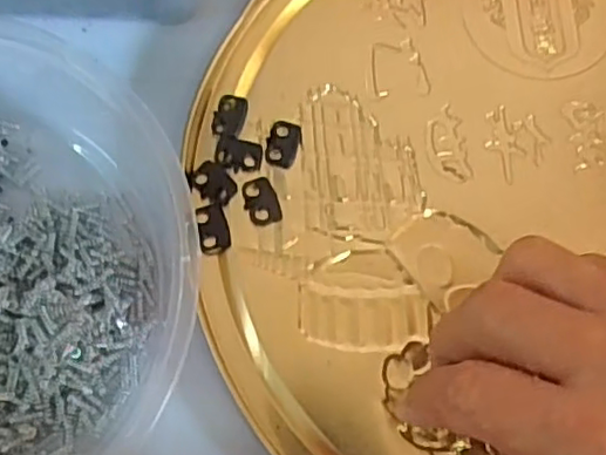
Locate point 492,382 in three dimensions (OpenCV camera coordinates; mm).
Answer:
(55, 45, 215)

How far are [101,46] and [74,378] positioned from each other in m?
0.138

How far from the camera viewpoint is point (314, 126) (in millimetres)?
302

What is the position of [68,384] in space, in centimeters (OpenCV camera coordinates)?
(-8.1, 5.4, 25.5)

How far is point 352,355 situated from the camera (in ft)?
0.899

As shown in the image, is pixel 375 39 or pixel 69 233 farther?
pixel 375 39

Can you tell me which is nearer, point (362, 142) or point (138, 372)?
point (138, 372)

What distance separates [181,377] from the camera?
0.888 feet

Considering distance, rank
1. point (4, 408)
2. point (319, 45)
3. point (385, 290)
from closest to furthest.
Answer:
1. point (4, 408)
2. point (385, 290)
3. point (319, 45)

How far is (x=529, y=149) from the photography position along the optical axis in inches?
11.85

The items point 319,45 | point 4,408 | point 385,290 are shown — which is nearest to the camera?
point 4,408

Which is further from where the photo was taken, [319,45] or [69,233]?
[319,45]

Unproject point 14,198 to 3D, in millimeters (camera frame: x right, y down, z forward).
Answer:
(-111, -11, 285)

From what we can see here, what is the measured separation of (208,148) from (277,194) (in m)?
0.033

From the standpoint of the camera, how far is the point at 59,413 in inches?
10.13

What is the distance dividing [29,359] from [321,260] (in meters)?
0.111

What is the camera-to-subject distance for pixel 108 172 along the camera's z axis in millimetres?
291

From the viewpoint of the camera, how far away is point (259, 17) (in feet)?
1.021

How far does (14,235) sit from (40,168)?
0.030m

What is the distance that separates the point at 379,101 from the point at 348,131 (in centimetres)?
1.9

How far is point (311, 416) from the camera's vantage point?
27.0 centimetres

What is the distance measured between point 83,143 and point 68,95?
23mm

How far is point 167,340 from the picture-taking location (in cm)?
27.1
